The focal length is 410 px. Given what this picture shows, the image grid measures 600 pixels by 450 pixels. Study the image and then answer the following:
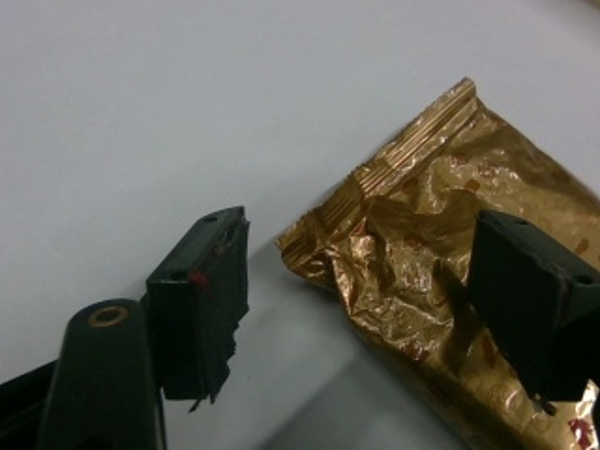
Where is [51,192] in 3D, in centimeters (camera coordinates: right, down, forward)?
(-7.6, -1.0, 12.7)

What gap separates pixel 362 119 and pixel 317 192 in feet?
0.133

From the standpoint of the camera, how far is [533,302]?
7.1cm

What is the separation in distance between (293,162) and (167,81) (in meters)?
0.060

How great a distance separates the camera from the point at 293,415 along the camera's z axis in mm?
101

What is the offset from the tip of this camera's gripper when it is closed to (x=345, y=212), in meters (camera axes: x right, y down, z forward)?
(-0.005, -0.009, -0.015)

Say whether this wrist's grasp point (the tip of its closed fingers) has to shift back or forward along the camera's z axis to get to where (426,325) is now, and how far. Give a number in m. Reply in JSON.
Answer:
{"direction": "back", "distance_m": 0.023}

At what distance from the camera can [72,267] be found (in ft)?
0.380

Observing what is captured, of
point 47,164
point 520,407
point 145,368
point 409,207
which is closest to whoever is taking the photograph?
point 145,368

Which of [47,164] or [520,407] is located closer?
[520,407]

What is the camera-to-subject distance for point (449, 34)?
19.2 centimetres

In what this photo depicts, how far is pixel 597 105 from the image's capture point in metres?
0.175

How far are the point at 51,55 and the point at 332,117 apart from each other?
0.360 feet

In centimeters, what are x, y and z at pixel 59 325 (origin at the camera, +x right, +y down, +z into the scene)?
(-6.2, 2.6, 10.7)

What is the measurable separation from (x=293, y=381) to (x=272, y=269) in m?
0.032

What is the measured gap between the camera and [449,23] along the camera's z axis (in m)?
0.197

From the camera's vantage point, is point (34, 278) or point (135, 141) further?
point (135, 141)

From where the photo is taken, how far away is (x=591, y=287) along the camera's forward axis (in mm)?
63

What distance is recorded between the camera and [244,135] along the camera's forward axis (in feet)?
0.481

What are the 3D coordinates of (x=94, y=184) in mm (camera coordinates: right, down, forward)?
(-64, -13, 130)

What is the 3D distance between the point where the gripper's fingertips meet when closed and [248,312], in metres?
0.036

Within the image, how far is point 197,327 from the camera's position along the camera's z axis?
0.070 m

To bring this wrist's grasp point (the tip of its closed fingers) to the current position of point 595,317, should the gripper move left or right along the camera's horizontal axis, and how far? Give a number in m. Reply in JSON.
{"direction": "right", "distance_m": 0.033}

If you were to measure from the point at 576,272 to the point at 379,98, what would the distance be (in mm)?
115

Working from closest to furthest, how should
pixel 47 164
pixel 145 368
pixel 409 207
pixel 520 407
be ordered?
pixel 145 368, pixel 520 407, pixel 409 207, pixel 47 164

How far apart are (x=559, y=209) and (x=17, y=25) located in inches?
8.01

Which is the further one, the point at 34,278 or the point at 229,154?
the point at 229,154
